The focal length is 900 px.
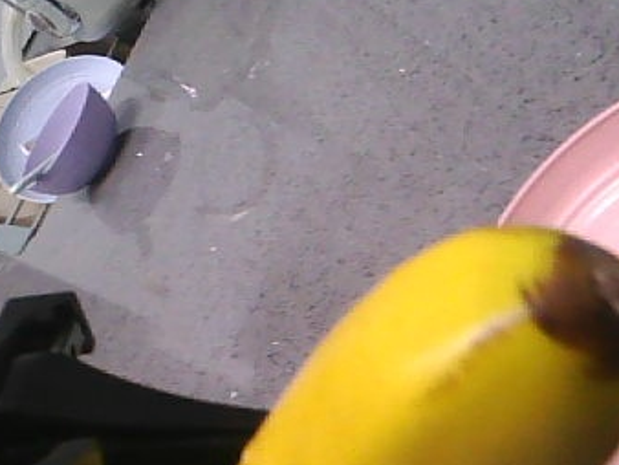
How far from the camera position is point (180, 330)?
2.150ft

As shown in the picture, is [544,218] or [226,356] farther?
[226,356]

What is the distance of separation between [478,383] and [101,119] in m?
0.908

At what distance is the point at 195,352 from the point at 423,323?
52.7 centimetres

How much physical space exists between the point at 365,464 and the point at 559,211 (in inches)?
11.17

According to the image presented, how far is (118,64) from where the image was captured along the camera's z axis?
1173 millimetres

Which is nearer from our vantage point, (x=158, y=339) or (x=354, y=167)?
(x=354, y=167)

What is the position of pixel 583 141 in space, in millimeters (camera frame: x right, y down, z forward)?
(114, -38, 370)

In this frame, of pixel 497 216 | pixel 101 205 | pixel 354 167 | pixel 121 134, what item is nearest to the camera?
pixel 497 216

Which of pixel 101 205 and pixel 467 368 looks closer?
pixel 467 368

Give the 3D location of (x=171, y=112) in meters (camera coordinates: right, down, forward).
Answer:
(-0.135, -0.118, 0.903)

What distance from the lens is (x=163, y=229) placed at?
0.774 meters

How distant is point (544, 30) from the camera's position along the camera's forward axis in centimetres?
47.6

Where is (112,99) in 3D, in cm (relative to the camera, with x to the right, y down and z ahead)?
(-23.3, -15.7, 110.0)

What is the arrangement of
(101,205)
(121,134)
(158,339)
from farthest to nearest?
1. (121,134)
2. (101,205)
3. (158,339)

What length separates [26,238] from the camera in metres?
1.109

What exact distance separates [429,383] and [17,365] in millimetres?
132

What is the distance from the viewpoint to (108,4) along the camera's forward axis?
114.7 cm

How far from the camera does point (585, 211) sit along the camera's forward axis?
37.6 cm

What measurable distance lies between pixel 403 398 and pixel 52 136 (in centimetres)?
96.8

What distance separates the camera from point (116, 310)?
2.543 ft

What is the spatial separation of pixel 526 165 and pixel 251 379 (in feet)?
0.706

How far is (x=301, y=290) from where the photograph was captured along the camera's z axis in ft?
1.802
